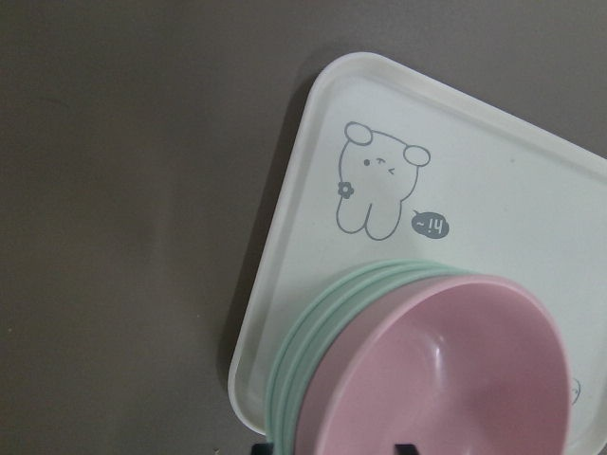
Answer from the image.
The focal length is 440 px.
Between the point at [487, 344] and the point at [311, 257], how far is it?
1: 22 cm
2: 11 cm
2
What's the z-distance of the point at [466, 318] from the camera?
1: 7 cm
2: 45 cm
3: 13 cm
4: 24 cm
4
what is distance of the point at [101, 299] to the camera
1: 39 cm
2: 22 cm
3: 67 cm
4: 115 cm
2
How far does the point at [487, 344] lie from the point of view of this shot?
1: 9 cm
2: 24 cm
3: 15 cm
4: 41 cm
2
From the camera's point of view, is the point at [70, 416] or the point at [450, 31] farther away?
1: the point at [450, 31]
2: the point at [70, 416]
1
